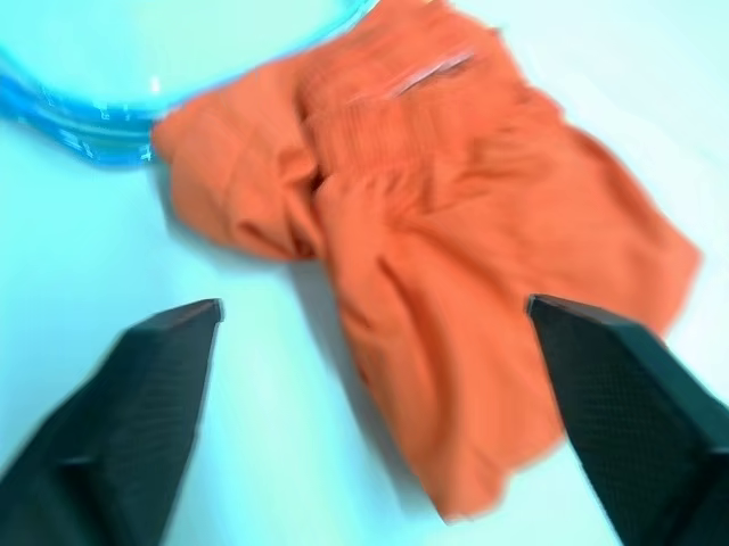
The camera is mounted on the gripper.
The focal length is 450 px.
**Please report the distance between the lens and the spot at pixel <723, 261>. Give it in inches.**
The depth is 9.6 inches.

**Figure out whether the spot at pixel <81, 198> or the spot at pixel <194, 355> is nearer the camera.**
That would be the spot at pixel <194, 355>.

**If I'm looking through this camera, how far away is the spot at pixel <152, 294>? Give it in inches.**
7.0 inches from the camera.

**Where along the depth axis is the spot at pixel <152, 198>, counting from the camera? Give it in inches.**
7.6 inches or so.

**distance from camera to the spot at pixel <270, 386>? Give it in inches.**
Looks like 6.8 inches.

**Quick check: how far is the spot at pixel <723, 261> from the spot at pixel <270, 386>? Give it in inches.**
Roughly 9.9 inches.

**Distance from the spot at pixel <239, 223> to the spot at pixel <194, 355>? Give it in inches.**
3.6 inches

